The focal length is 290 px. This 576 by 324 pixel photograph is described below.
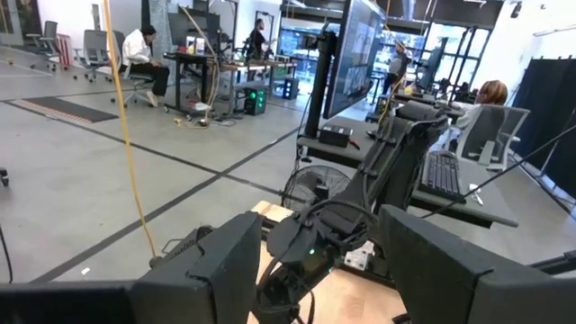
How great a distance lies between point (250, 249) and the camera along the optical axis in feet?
0.290

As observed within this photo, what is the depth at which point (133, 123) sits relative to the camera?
3.761 metres

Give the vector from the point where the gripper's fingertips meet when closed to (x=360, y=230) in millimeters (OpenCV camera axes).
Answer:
(93, 78, 318)

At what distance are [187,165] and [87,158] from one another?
905 mm

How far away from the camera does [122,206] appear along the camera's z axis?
7.107 ft

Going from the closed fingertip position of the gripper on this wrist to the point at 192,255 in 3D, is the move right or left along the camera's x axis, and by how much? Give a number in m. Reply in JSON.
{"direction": "left", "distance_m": 0.033}

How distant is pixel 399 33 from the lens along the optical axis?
15.385 feet

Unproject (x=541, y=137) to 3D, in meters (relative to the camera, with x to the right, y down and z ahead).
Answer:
(3.423, -0.376, 3.932)

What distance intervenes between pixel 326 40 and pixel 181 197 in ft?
6.179

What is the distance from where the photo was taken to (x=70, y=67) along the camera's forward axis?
5.706 meters

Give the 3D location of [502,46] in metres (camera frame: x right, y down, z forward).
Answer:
(3.197, -1.784, 4.341)

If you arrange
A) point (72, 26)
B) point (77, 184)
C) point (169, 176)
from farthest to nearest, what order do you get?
point (72, 26)
point (169, 176)
point (77, 184)

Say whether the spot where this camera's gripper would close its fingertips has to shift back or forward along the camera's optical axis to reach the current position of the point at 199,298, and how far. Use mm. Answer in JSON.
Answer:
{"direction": "back", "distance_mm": 55}

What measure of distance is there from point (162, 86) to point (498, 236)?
4.624m

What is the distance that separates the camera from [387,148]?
0.464 meters

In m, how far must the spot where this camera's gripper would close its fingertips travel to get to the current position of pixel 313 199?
1.943

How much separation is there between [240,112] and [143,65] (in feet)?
5.234

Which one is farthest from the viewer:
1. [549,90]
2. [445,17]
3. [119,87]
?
[445,17]

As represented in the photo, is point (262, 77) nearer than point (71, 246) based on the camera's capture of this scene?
No

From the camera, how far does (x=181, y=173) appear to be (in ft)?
9.119

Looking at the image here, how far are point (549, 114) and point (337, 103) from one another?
4351 millimetres

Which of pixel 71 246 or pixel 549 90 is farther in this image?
pixel 549 90

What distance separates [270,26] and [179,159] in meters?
3.294

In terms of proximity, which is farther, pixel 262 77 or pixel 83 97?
pixel 262 77

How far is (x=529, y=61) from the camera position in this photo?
432.9 centimetres

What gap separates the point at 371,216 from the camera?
1.413 ft

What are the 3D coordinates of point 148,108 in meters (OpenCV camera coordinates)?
(-2.179, -0.864, 4.443)
